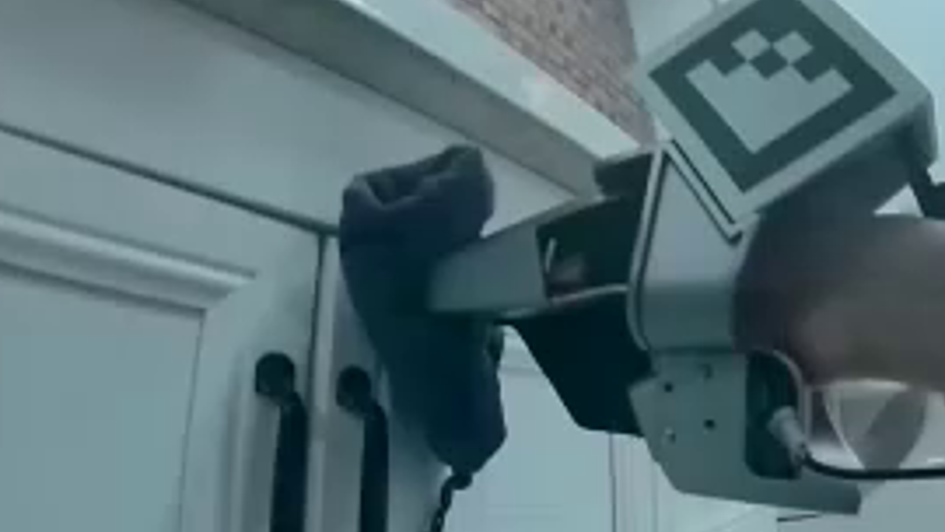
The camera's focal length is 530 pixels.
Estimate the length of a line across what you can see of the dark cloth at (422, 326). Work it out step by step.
Real span ≈ 13.1 cm
Edges: (415, 164), (428, 451)
Span in the image = √((428 − 415)² + (451 − 164)²) = 287 px
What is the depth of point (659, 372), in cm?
15.7
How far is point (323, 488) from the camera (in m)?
0.23
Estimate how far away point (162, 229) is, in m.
0.21
